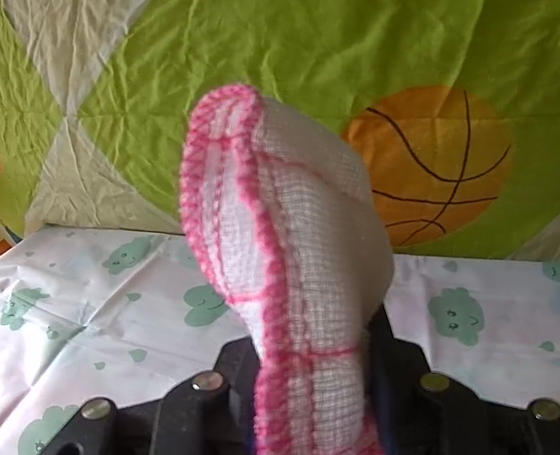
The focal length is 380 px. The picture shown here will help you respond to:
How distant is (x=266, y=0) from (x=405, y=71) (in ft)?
0.35

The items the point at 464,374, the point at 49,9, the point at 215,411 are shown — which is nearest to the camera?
the point at 215,411

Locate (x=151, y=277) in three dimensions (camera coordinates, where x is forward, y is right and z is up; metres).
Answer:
(0.320, -0.116, -0.045)

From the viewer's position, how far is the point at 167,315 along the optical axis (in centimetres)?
27.1

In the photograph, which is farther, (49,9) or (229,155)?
(49,9)

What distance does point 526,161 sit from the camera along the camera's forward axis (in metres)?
0.24

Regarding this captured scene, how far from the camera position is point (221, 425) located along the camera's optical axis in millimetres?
71

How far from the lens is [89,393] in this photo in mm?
197

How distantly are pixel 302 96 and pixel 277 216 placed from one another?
19.1cm

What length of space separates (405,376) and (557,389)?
180 millimetres

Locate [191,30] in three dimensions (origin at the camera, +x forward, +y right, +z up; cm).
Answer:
(24.5, -6.9, 14.5)

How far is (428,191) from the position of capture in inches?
10.71

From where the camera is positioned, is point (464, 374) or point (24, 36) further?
point (24, 36)

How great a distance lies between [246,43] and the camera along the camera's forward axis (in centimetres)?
24.1

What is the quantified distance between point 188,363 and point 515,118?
0.28 meters

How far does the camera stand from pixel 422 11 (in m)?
0.20

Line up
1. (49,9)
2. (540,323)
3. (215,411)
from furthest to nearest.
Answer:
(49,9) → (540,323) → (215,411)

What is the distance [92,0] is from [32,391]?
30.4 centimetres

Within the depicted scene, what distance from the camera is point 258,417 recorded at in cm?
6.7

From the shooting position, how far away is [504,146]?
235 millimetres

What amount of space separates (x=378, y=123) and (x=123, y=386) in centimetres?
24.5

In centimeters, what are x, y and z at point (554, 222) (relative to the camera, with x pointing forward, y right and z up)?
(27.4, 24.9, 0.3)

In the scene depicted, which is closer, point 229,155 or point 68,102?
point 229,155
